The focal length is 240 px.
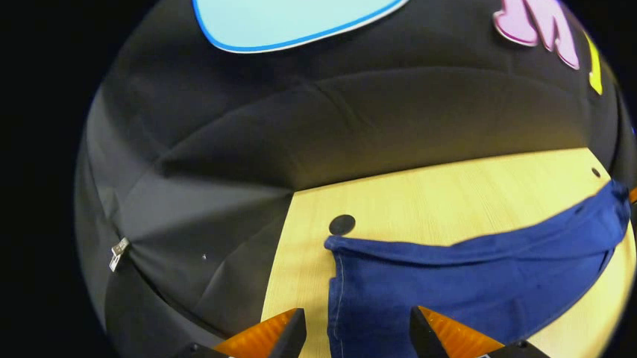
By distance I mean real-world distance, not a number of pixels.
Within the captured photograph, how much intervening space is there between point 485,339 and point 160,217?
58.2 cm

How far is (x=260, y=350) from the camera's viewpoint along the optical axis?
0.269ft

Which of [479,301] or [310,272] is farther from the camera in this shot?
[310,272]

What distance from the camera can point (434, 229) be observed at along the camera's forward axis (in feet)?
1.207

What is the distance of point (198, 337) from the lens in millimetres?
430

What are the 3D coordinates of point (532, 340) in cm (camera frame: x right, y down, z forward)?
(27.3, 23.3, 13.8)

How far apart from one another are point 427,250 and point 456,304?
0.342 feet

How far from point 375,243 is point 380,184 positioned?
0.745ft

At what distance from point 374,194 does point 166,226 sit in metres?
0.483

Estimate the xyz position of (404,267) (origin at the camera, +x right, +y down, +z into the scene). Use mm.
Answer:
(126, 149, 314)

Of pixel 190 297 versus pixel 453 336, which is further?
pixel 190 297

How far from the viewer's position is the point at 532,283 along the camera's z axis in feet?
0.687

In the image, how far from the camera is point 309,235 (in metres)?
0.461

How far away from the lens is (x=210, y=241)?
20.75 inches

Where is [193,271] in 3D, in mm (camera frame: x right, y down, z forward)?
(-326, 244, 499)

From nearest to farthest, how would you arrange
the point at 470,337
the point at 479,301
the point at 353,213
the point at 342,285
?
the point at 470,337 → the point at 479,301 → the point at 342,285 → the point at 353,213

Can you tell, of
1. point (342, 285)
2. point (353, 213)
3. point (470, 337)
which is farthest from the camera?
point (353, 213)

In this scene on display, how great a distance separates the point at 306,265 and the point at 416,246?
197 mm

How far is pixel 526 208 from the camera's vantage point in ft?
1.068

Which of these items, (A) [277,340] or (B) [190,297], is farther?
(B) [190,297]

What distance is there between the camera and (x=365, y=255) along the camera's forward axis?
335 millimetres

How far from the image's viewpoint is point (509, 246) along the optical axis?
27.4cm

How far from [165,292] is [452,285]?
0.619 m
